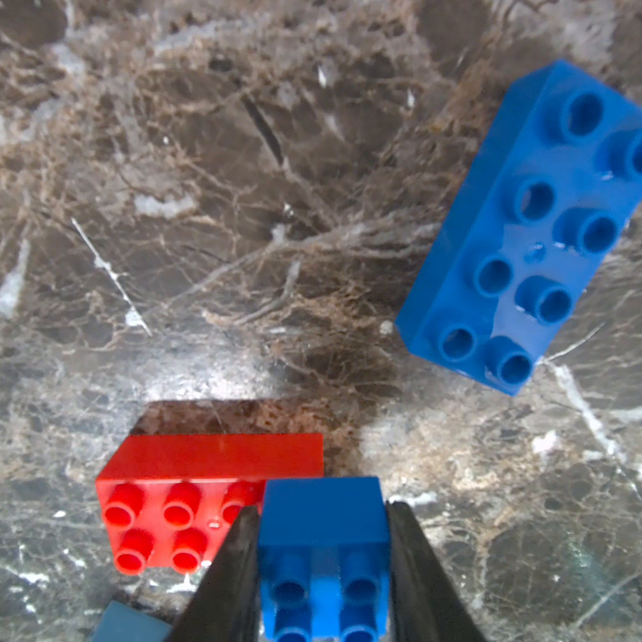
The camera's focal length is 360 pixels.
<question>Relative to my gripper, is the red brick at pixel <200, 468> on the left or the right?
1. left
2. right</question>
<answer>1</answer>
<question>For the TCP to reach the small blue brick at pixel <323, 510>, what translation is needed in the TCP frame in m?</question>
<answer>Left: 0.001 metres, then up: 0.009 metres, then back: 0.003 metres</answer>
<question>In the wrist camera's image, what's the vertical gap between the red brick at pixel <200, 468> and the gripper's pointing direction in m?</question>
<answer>Up: 0.005 metres</answer>
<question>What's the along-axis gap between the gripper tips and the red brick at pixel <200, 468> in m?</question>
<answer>0.013 metres</answer>
